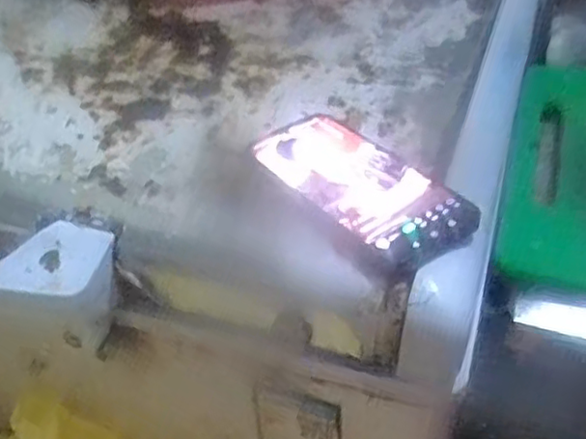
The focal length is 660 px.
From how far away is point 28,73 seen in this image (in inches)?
23.37

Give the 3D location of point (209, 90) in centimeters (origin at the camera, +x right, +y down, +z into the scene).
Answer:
(-7.1, -10.9, 55.6)

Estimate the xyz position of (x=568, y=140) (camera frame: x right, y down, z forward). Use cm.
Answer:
(25.4, -7.3, 62.2)

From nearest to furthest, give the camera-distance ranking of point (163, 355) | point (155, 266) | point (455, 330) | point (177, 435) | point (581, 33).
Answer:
point (455, 330) < point (155, 266) < point (163, 355) < point (177, 435) < point (581, 33)

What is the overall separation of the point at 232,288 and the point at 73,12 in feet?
1.408

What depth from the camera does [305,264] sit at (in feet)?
1.282

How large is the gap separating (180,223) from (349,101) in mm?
187

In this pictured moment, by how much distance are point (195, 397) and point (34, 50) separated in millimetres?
369

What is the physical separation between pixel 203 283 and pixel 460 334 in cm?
15.8

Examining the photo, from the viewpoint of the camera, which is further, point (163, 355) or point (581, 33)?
point (581, 33)

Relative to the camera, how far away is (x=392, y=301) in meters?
0.375

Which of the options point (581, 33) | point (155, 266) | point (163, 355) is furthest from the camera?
point (581, 33)

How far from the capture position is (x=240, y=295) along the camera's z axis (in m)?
0.409

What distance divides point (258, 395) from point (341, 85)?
0.255 meters

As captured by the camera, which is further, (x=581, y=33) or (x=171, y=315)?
(x=581, y=33)

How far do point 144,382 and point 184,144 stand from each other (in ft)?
0.625

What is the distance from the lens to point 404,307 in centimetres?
37.2

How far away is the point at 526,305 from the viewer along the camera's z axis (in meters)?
0.481

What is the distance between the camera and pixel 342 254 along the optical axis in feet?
1.273

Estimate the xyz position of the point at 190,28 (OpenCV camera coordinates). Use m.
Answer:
(-0.099, -0.186, 0.641)

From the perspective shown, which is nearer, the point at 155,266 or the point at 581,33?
the point at 155,266

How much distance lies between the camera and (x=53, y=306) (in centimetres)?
41.8

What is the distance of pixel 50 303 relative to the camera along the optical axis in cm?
41.7
